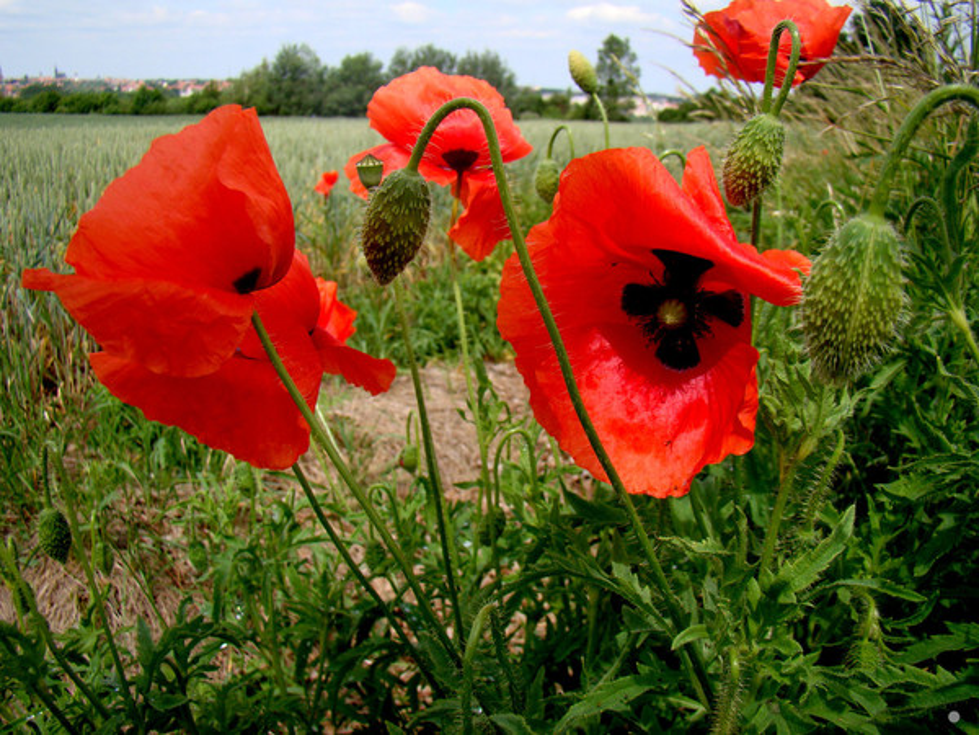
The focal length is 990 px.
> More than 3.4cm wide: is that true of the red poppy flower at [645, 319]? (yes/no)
Yes
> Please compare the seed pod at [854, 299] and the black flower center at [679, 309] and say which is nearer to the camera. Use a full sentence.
Looking at the seed pod at [854, 299] and the black flower center at [679, 309], what sits nearer the lens is the seed pod.
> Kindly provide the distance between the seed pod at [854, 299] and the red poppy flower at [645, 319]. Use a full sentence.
Measured in 3D, the distance from the seed pod at [854, 299] to the red poppy flower at [645, 319] is 6.0cm.
